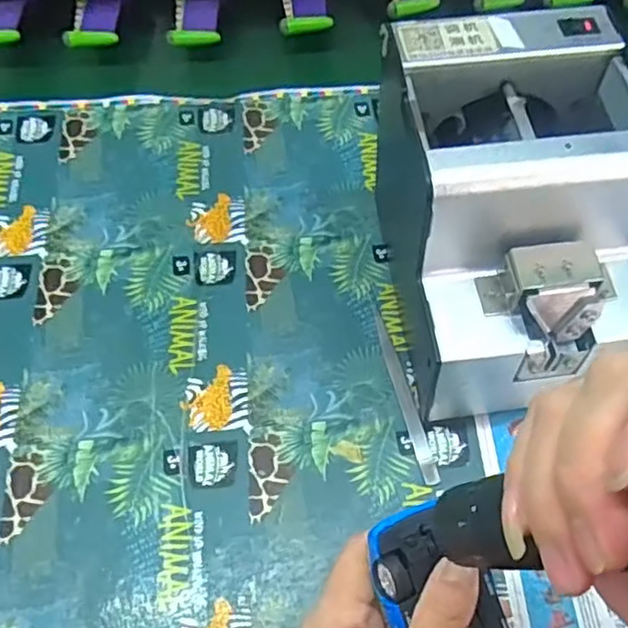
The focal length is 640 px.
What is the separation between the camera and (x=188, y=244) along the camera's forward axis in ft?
1.545

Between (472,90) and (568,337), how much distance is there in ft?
0.480

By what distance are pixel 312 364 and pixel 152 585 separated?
6.37 inches

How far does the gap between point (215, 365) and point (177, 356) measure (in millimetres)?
26

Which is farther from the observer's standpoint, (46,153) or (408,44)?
(46,153)

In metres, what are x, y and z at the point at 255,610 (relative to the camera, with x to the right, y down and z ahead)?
(-0.032, 0.160, 0.333)

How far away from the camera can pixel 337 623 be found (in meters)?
0.264

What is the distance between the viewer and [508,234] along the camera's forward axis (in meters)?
0.338

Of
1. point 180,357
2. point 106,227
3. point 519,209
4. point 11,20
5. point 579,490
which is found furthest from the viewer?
point 11,20

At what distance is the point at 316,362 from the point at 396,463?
0.281 feet

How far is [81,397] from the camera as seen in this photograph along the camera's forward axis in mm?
409

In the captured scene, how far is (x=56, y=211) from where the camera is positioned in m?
0.494

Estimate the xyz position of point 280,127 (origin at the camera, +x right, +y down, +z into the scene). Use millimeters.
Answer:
(-25, -147, 533)

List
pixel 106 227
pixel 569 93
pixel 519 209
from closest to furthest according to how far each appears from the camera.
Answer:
pixel 519 209 → pixel 569 93 → pixel 106 227

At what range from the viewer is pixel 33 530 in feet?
1.197

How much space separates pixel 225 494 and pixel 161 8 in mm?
478

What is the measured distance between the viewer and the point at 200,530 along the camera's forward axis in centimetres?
35.8

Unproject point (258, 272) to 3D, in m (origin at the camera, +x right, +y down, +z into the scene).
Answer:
(-0.038, -0.027, 0.455)

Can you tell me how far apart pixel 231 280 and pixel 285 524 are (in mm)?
176

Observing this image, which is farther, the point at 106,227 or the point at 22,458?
the point at 106,227

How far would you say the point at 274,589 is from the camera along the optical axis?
1.111 ft

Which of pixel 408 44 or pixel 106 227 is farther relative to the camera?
pixel 106 227

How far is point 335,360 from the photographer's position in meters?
0.414
